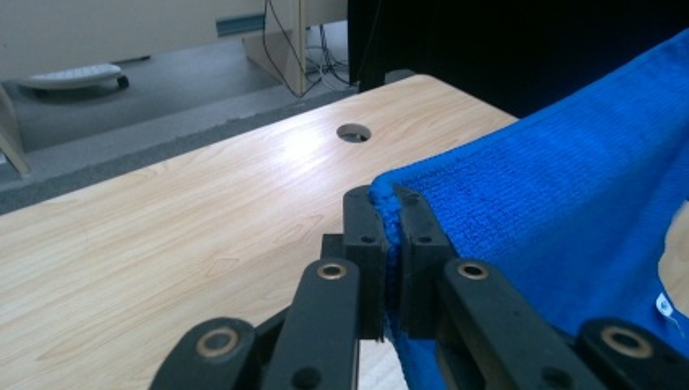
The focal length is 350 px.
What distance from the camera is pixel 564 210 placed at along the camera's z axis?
15.9 centimetres

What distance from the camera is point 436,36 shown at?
1.355m

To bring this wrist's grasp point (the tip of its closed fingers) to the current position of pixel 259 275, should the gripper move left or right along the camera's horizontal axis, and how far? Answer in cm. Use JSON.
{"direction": "left", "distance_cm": 8.8}

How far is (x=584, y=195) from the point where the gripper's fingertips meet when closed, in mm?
115

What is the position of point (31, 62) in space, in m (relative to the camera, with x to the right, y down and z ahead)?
(-0.985, -0.416, 1.100)

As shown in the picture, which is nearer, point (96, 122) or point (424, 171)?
point (424, 171)

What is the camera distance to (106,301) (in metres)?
0.293

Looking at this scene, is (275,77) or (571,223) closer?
(571,223)

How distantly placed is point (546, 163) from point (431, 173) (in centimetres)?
6.5

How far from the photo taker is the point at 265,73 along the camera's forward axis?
1.890 m

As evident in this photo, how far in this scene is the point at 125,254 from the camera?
1.076 ft

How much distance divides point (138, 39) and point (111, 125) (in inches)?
16.37

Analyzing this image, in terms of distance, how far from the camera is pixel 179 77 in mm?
1787

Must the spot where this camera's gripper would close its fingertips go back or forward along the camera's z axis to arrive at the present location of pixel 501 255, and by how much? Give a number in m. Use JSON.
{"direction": "forward", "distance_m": 0.025}

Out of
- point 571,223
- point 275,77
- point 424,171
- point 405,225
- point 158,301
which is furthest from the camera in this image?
point 275,77

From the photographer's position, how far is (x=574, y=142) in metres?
0.173

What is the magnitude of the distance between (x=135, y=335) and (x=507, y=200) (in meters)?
0.286

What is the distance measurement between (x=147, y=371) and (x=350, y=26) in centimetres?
153.5

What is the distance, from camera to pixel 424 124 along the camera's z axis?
21.13 inches

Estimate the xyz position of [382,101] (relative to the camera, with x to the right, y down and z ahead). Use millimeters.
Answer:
(61, -153, 579)

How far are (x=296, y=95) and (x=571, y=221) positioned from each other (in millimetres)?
1695

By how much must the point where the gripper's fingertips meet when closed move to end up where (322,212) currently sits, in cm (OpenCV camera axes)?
(-3.4, 1.1, 27.3)

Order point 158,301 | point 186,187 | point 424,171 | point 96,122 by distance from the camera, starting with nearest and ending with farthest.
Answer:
1. point 424,171
2. point 158,301
3. point 186,187
4. point 96,122

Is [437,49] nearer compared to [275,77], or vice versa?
[437,49]

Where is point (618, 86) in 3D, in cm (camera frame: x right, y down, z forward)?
(15.3, -6.1, 19.6)

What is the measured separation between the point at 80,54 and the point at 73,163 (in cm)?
38.2

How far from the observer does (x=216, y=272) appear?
321mm
